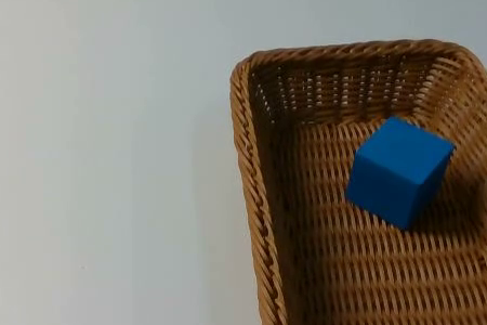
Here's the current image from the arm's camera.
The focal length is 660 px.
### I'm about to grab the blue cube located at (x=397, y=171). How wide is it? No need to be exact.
0.07 meters

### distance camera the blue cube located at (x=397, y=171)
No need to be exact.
0.46 meters

